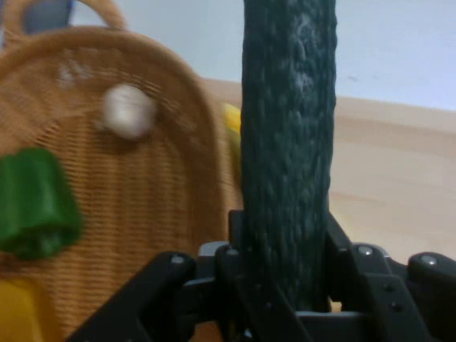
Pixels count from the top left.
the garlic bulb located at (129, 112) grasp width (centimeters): 4.8
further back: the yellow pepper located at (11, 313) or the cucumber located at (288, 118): yellow pepper
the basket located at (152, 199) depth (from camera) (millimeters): 425
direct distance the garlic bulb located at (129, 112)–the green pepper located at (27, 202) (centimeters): 11.1
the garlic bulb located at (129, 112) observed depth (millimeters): 418
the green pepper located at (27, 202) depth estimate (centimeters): 37.3
